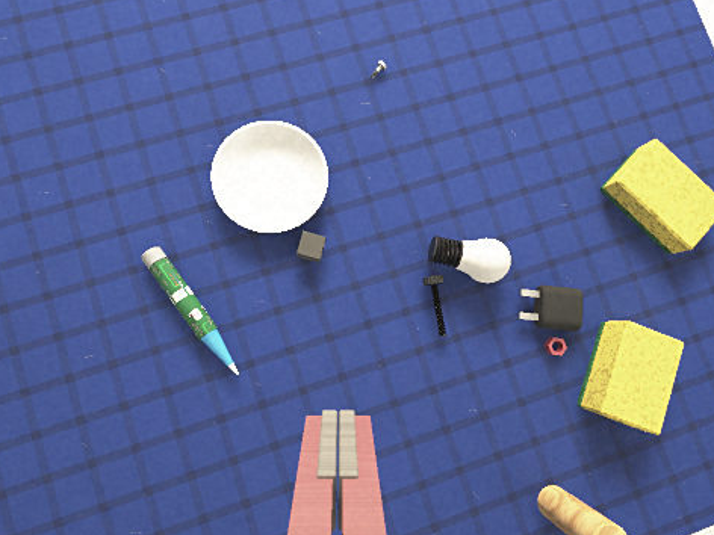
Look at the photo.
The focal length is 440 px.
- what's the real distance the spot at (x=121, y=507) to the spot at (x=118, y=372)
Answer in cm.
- 11.5 cm
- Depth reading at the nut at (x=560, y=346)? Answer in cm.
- 42.8 cm
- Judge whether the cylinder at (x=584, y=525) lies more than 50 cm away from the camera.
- nope
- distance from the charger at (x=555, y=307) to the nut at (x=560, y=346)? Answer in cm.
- 4.2 cm
